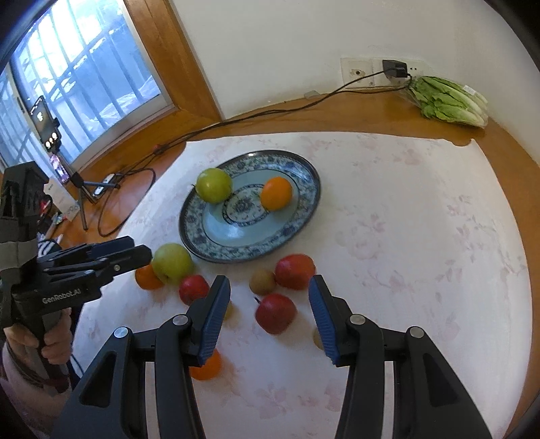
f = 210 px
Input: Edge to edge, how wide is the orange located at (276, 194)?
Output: 3.1 centimeters wide.
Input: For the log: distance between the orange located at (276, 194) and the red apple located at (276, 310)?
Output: It comes to 11.6 centimeters.
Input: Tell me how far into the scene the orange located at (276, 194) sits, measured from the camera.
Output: The depth is 21.2 centimeters.
